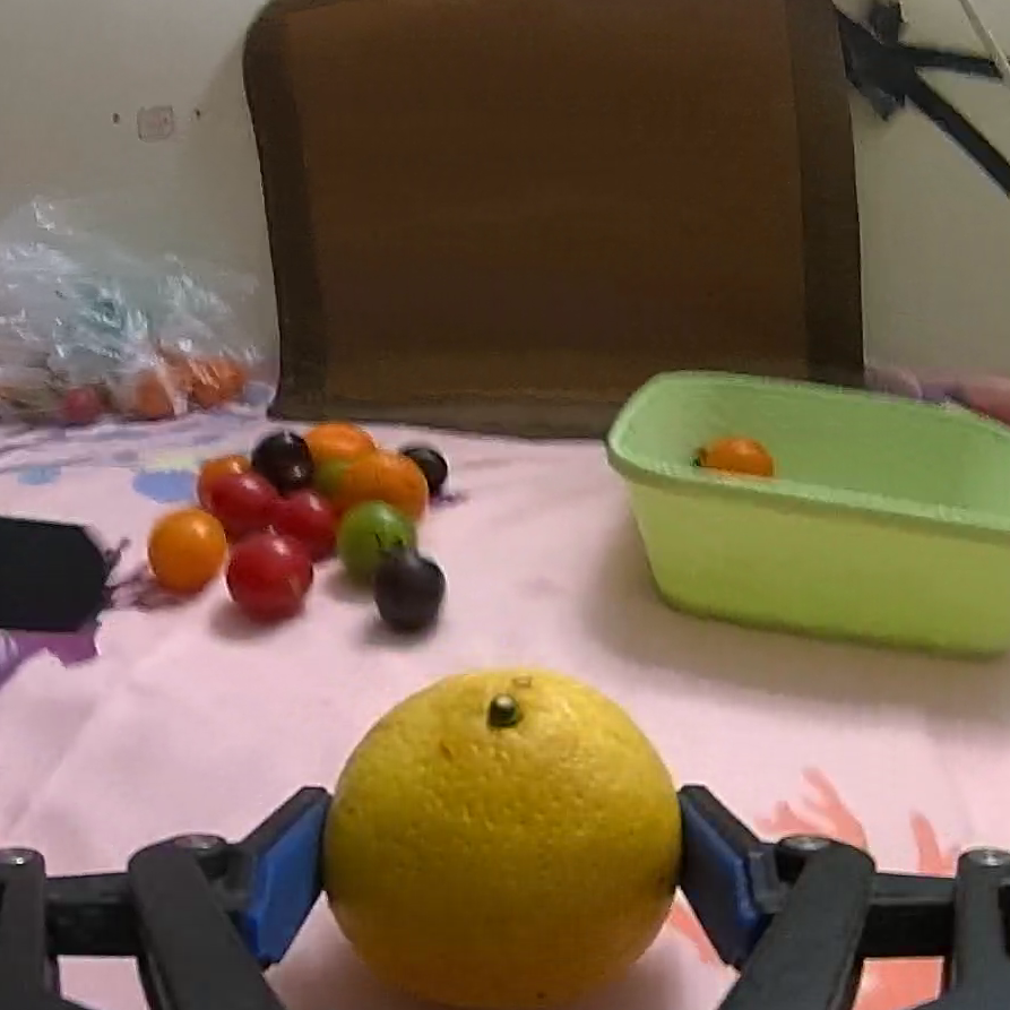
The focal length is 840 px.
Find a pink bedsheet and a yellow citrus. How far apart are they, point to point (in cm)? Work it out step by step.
Pink bedsheet: pixel (914, 737), depth ≈ 21.6 cm
Yellow citrus: pixel (507, 839), depth ≈ 11.0 cm
Offset across the image ≈ 11.7 cm
Depth offset = 21.6 - 11.0 = 10.6 cm
Distance = sqrt(offset across the image^2 + depth offset^2) = sqrt(11.7^2 + 10.6^2) = 15.8 cm
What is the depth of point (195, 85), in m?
0.50
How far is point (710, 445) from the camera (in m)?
0.39
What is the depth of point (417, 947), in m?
0.11
